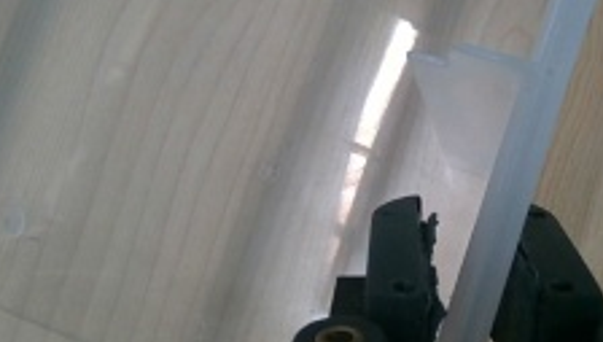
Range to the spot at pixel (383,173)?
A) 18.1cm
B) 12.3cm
A) 18.1cm
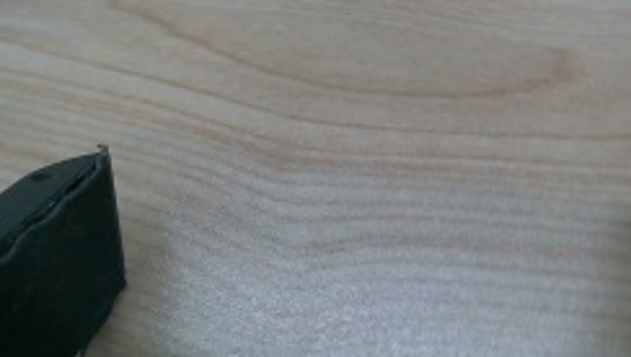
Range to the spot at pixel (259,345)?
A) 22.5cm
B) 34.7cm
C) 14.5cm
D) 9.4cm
D) 9.4cm
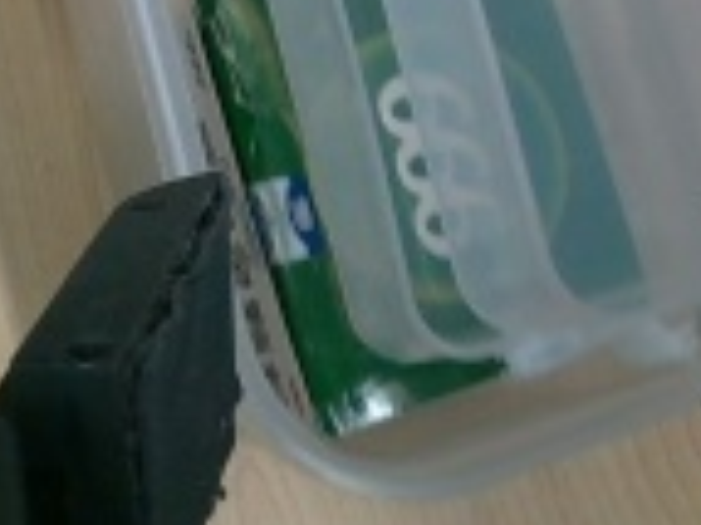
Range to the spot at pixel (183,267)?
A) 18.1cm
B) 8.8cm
B) 8.8cm
